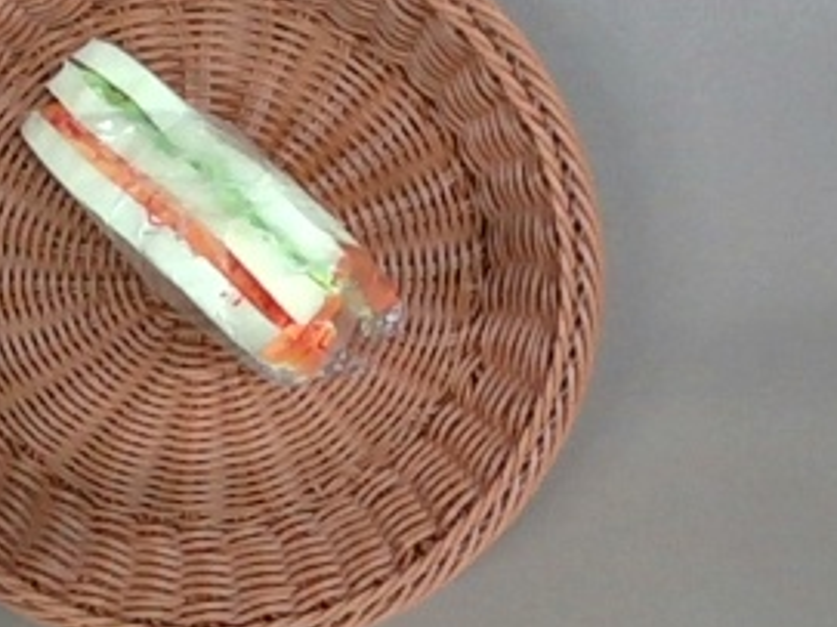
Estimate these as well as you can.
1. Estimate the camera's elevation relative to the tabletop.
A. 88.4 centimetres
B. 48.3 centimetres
B. 48.3 centimetres
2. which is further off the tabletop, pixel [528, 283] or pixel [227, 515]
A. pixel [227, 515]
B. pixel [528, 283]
B. pixel [528, 283]
